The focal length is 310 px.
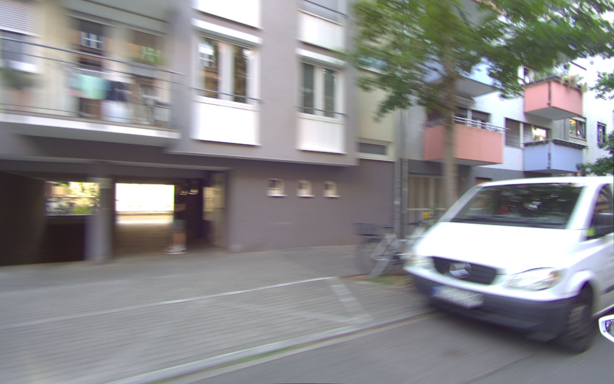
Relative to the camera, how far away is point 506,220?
3.83 m

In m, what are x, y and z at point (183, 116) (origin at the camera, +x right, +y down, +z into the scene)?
(-2.73, -1.62, 6.85)

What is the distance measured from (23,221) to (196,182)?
6725mm

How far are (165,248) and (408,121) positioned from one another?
8705mm

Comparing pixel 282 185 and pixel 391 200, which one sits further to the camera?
pixel 391 200

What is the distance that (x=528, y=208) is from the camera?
4.92m

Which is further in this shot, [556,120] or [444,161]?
[556,120]

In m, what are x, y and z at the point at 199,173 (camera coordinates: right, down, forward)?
(-4.13, -0.74, 11.79)

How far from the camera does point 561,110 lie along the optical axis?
15.2 m

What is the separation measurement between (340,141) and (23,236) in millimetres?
12512

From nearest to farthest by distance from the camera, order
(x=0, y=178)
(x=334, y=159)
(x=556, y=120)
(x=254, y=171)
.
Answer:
(x=254, y=171) → (x=334, y=159) → (x=0, y=178) → (x=556, y=120)

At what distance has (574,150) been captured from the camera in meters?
15.2

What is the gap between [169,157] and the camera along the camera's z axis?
23.5 ft

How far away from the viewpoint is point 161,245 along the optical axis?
8.63 m

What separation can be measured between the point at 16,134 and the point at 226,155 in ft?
12.8

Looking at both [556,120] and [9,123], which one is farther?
[556,120]

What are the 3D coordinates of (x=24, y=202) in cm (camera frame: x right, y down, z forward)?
(-1093, 31, 1209)

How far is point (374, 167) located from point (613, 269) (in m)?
6.99

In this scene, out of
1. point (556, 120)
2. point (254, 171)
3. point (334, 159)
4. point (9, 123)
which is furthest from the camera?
point (556, 120)

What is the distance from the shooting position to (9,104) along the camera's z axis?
5729mm

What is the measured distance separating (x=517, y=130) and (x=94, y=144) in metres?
16.9

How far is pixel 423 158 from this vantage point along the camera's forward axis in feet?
37.2

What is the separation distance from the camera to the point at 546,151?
548 inches
